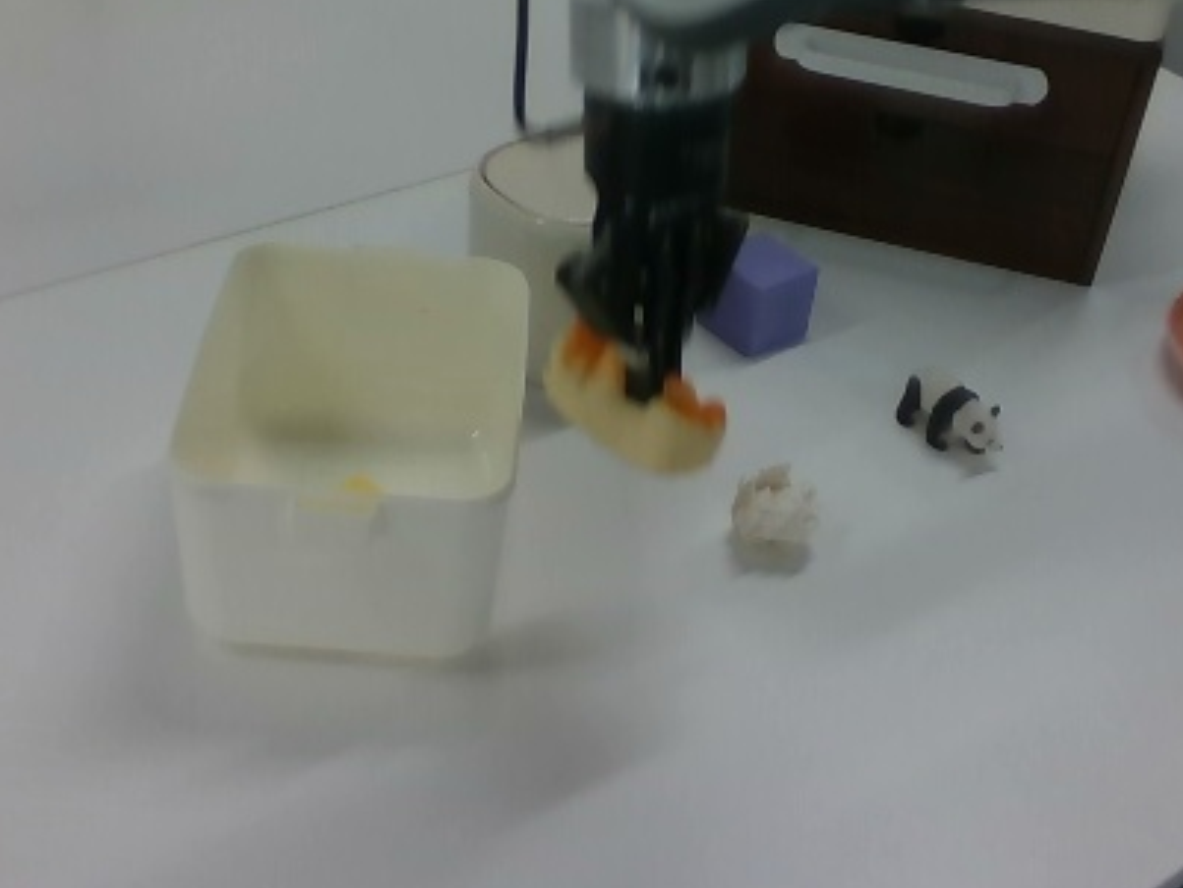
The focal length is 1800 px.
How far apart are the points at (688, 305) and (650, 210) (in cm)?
7.0
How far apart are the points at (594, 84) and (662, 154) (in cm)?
4.7
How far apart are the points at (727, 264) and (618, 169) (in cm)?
10.9
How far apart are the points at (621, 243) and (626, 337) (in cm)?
5.1
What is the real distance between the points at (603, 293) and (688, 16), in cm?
20.4
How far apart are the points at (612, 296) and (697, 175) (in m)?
0.07
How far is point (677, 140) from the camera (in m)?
0.87
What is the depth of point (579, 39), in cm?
86.3
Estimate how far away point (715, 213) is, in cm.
94.1
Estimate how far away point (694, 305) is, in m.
0.95
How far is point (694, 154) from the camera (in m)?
0.87
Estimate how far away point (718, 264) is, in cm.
95.8
